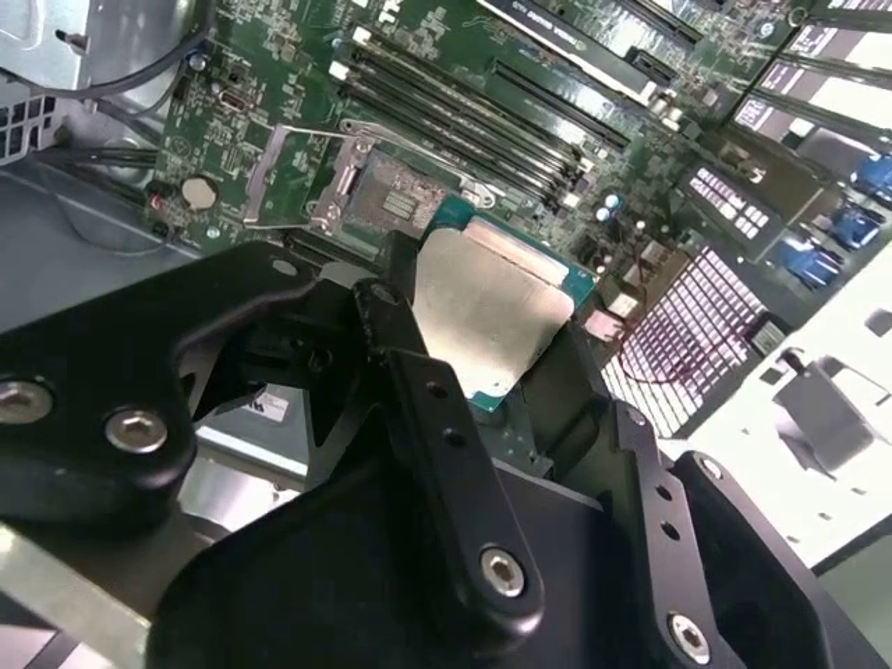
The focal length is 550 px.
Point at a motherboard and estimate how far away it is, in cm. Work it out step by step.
Position in the image: (332, 119)
Edges: (165, 136), (703, 136)
Apparent size = 703 - 165 = 538 px
True size ≈ 31.4 cm
Depth = focal length × true size / apparent size = 550 × 31.4 / 538 = 32.1 cm
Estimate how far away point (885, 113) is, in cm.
31.4
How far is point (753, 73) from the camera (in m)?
0.30
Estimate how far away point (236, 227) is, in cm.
35.7
